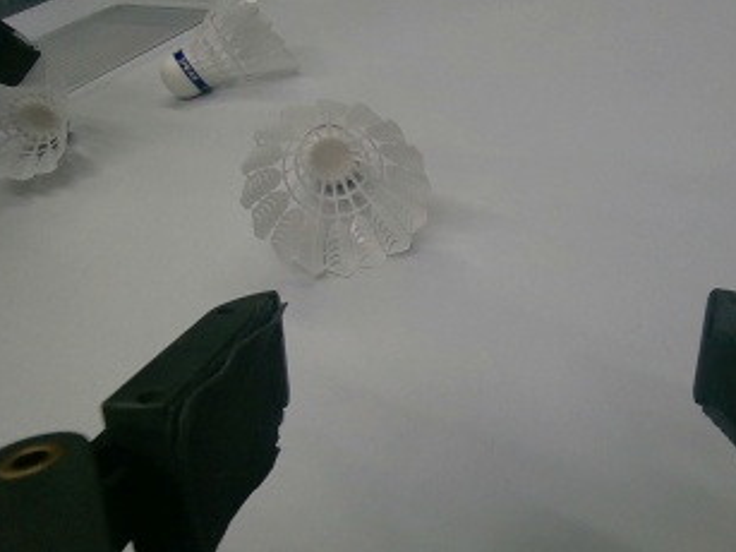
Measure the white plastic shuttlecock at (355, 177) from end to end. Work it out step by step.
Actual size ≈ 6.3 cm
Opposite edges: (253, 215), (420, 154)
Size in the image = √((420 − 253)² + (215 − 154)²) = 178 px
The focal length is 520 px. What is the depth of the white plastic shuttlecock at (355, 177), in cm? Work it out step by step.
Distance from the camera = focal length × actual size / size in the image = 520 × 6.3 / 178 = 18.4 cm
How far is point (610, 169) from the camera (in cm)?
22.4
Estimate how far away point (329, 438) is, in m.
0.15
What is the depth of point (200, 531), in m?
0.06
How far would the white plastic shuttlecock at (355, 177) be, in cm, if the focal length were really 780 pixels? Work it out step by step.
Distance from the camera = focal length × actual size / size in the image = 780 × 6.3 / 178 = 27.6 cm
